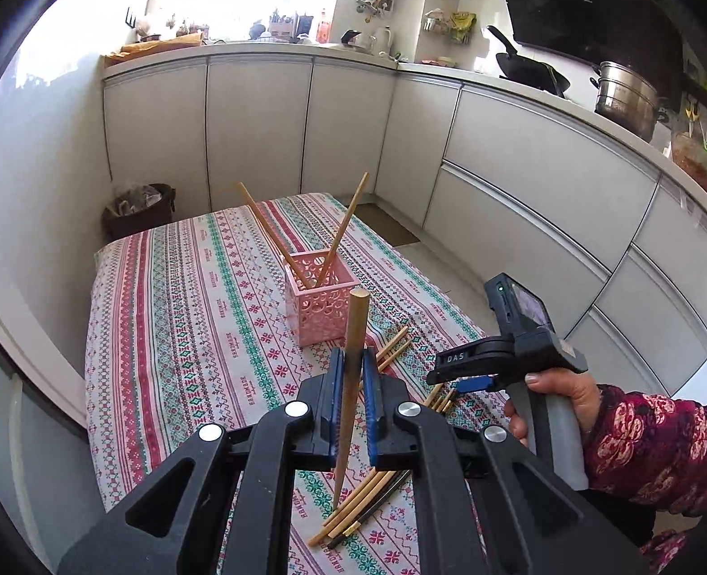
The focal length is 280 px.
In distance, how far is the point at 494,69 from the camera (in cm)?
100.6

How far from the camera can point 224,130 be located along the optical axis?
828 millimetres

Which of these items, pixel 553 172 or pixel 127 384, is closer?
pixel 127 384

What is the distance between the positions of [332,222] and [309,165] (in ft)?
2.125

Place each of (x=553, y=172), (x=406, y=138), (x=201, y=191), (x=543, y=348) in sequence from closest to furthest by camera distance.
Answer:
(x=543, y=348)
(x=553, y=172)
(x=201, y=191)
(x=406, y=138)

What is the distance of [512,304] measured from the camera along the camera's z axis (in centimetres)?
22.6

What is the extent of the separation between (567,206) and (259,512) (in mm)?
882

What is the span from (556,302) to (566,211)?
0.282 meters

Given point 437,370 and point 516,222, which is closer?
point 437,370

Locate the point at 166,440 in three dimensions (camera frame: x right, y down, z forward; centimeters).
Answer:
(-21.1, 17.1, 22.3)

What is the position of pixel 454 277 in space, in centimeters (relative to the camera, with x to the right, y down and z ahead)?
(41.0, -4.0, 108.0)

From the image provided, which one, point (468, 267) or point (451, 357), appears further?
point (468, 267)

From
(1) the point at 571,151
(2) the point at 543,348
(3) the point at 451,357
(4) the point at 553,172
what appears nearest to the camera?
(2) the point at 543,348

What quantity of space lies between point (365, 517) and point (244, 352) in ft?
0.824

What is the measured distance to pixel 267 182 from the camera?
1.073m

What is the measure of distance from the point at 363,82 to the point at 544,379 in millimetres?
1230

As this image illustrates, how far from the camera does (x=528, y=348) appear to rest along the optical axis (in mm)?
183

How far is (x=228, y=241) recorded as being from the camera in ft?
1.663

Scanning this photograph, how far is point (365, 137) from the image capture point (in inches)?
45.27

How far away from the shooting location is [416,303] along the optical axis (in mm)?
452

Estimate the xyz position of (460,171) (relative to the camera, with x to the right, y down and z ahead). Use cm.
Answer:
(39.1, -42.8, 90.4)

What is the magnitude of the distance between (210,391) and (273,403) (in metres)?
0.082

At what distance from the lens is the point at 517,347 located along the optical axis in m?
0.196
